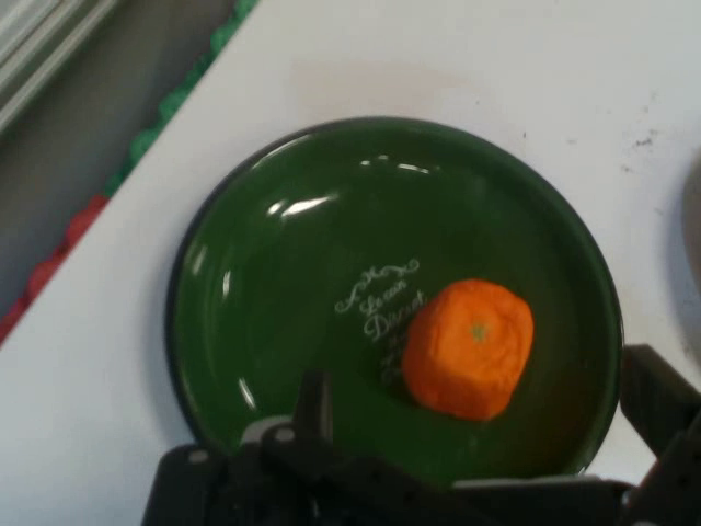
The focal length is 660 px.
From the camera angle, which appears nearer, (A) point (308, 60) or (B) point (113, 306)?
(B) point (113, 306)

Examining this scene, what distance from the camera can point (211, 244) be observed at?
335 millimetres

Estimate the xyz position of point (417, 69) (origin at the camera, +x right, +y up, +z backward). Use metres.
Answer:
(0.043, 0.125, -0.430)

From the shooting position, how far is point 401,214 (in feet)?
1.234

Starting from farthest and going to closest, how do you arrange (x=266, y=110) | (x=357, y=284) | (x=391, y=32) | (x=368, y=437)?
1. (x=391, y=32)
2. (x=266, y=110)
3. (x=357, y=284)
4. (x=368, y=437)

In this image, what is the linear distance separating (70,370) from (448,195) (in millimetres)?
219

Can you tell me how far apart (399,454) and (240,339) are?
9.6 centimetres

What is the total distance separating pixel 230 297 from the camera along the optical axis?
1.110 feet

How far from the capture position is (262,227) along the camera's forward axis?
1.170 feet

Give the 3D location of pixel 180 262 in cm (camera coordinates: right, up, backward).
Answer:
(-8.3, 0.0, -32.4)

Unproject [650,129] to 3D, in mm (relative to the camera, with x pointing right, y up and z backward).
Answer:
(192, 85, -430)

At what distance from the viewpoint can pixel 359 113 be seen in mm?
410

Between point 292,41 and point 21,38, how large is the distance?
0.165 meters

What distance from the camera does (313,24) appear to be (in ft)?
1.429

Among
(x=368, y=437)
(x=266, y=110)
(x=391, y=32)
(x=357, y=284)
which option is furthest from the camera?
(x=391, y=32)

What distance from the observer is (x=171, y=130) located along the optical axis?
15.27 inches

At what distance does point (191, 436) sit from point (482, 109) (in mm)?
263

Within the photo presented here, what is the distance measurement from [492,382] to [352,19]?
10.44 inches

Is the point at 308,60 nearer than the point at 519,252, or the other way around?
the point at 519,252

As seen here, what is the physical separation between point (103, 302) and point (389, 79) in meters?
0.221

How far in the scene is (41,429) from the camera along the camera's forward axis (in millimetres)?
310

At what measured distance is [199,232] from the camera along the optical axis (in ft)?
1.085

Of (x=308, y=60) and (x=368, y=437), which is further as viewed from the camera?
(x=308, y=60)
